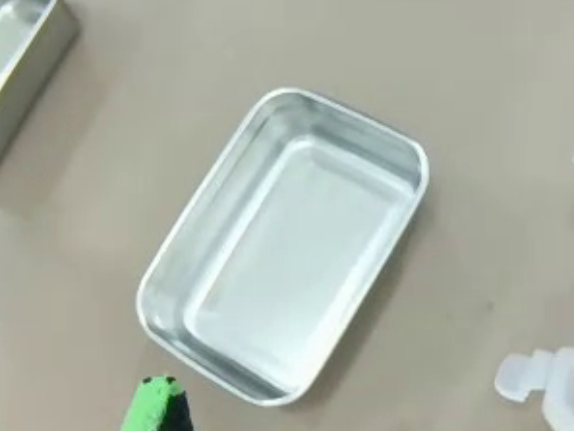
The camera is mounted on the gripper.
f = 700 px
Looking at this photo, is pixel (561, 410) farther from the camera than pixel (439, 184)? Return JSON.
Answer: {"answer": false}
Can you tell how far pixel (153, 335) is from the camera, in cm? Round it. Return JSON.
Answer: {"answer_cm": 44}
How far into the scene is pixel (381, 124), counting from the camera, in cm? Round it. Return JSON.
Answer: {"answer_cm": 45}
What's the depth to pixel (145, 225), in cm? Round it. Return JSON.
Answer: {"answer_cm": 51}
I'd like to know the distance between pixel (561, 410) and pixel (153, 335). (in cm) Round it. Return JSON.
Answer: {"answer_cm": 26}
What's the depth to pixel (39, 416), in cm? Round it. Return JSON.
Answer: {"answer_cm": 49}
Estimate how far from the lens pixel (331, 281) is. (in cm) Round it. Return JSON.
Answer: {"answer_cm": 46}
